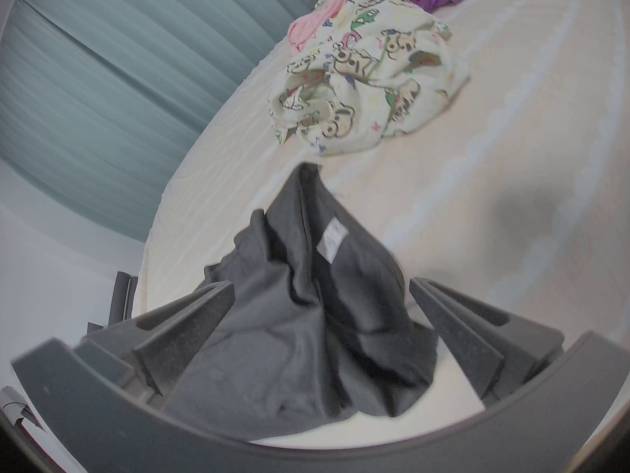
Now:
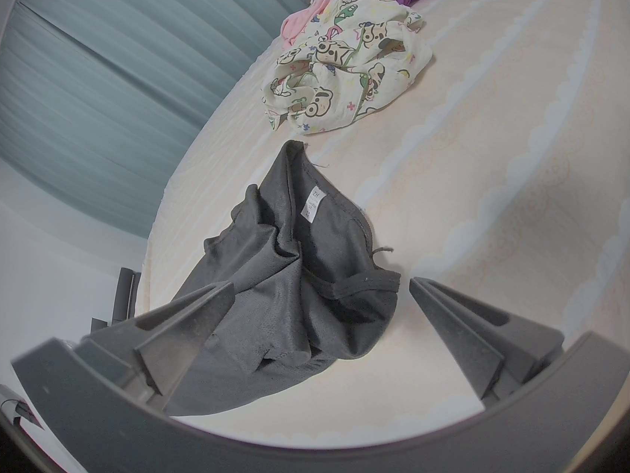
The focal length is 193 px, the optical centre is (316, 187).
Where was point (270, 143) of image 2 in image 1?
[276, 159]
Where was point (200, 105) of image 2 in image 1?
[200, 109]
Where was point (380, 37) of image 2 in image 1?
[407, 48]
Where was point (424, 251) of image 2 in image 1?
hidden
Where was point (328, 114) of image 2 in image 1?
[349, 135]
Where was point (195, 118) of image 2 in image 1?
[194, 123]
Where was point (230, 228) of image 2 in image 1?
[233, 254]
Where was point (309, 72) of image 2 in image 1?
[325, 83]
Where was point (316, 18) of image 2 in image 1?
[328, 22]
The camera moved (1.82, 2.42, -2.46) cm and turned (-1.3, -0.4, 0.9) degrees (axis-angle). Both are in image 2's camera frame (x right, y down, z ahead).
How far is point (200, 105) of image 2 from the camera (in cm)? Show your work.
Match in image 1: (200, 109)
Lens distortion: too large to triangulate
Depth by eye: about 128.9 cm
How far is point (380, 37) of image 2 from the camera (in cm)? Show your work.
Match in image 1: (407, 48)
Lens distortion: too large to triangulate
Depth by eye: about 18.4 cm
